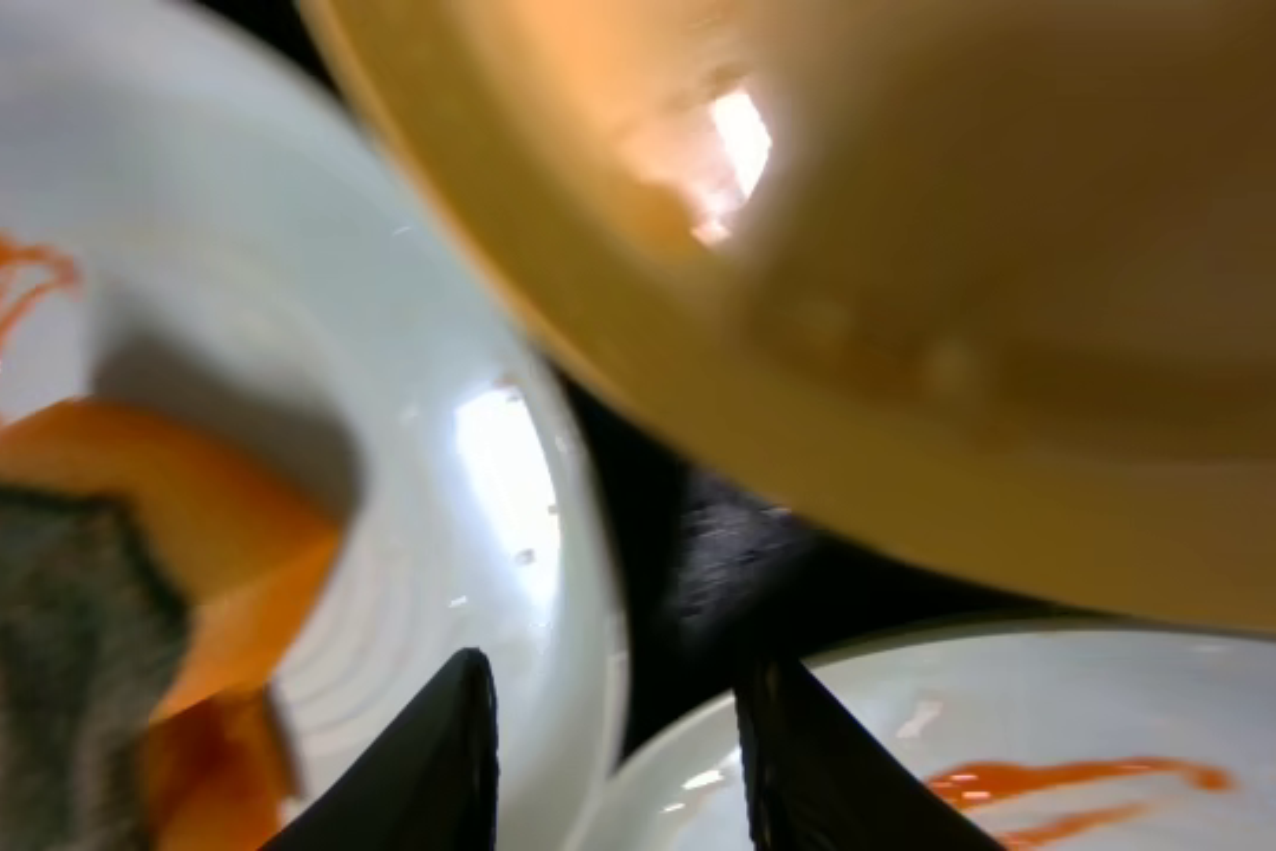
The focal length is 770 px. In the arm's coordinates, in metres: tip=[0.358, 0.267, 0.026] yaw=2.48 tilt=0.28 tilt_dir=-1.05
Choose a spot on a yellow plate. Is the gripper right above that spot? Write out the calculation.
Yellow plate: at (1199, 542)
Spot straight below the gripper: (639, 594)
Offset right in the image: about 0.069 m
Offset up in the image: about 0.021 m
Image right, in the arm's axes = (cos(yaw), sin(yaw)) = (cos(2.48), sin(2.48)) = (-0.789, 0.614)
Image up, in the arm's axes = (-sin(yaw), cos(yaw)) = (-0.614, -0.789)
Move = offset right * image right + offset up * image up = 0.069 * (-0.789, 0.614) + 0.021 * (-0.614, -0.789) = (-0.067, 0.026) m
Goal = tip + move = (0.358, 0.267) + (-0.067, 0.026) = (0.291, 0.293) m
Distance to move = sqrt((-0.067)^2 + 0.026^2) = 0.072 m
Lined up (within 0.02 m)? 0.072 >= 0.02, so no
